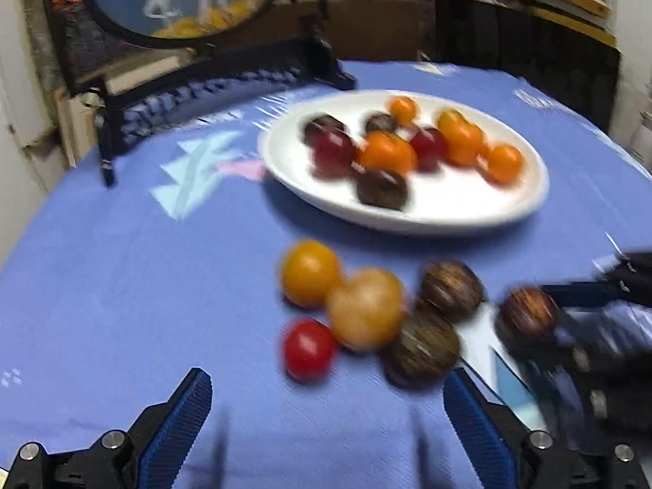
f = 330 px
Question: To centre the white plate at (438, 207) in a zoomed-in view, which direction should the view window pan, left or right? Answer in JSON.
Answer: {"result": "right"}

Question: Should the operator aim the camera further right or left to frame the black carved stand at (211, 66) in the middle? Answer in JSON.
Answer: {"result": "left"}

